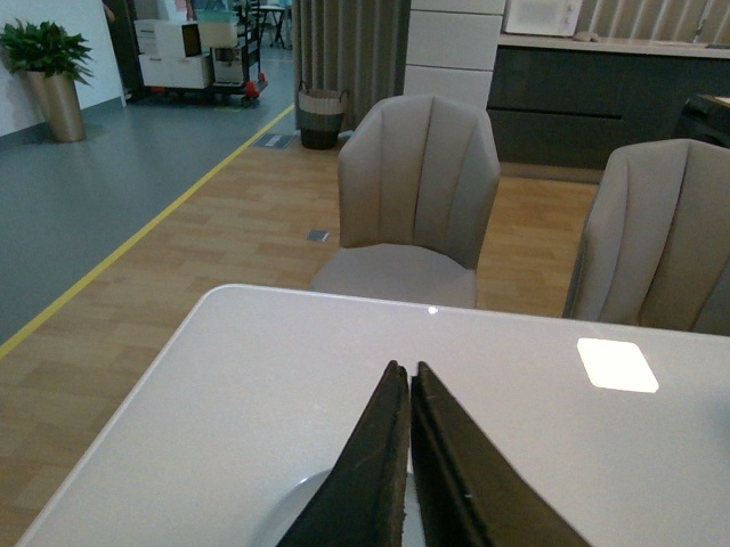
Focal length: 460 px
| depth reading for the point at (x=257, y=396) | 572 millimetres. |
| depth reading for the point at (x=270, y=339) | 670 millimetres. |
| depth reading for the point at (x=443, y=109) | 1099 millimetres. |
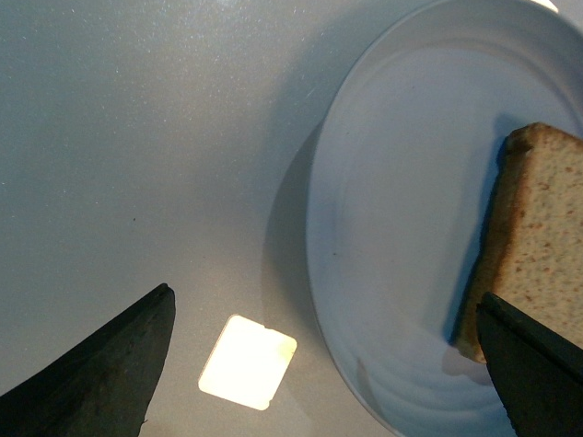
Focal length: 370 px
| depth reading for the point at (x=11, y=209) | 127 millimetres. |
| depth reading for the point at (x=466, y=76) | 180 millimetres. |
| depth reading for the point at (x=484, y=339) | 97 millimetres. |
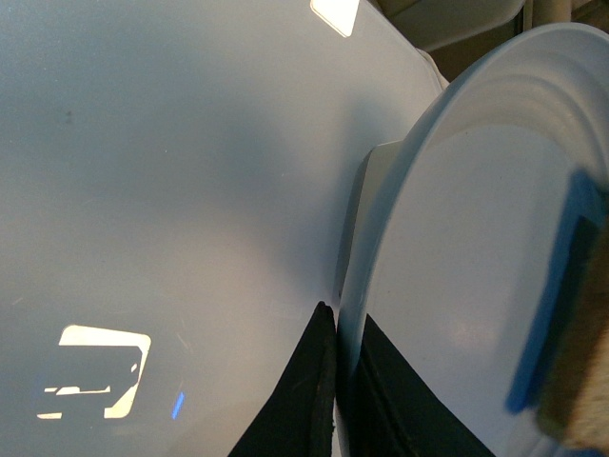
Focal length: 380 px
| depth reading for the point at (x=322, y=45) | 502 millimetres. |
| depth reading for the point at (x=16, y=414) | 286 millimetres. |
| depth reading for the point at (x=394, y=33) | 604 millimetres. |
